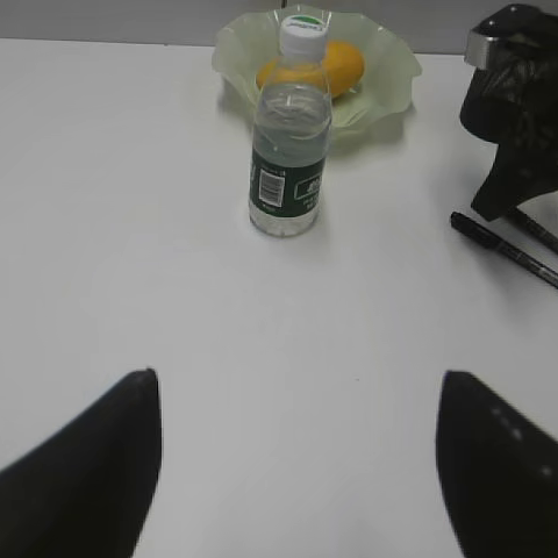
**Question:** After going 30 in forward, am I still short of the bottle at (x=290, y=152)? Yes or no?
**Answer:** No

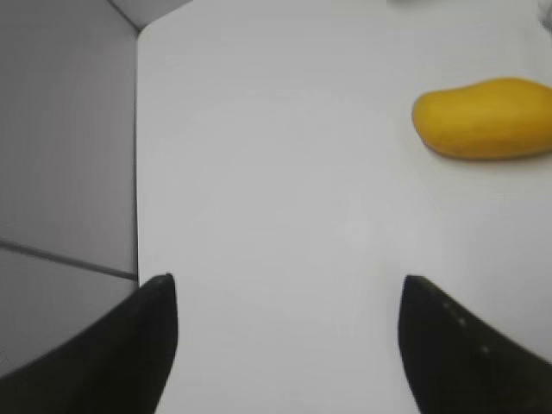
**Question:** After going 10 in forward, am I still short of the mango at (x=485, y=117)? Yes or no?
**Answer:** No

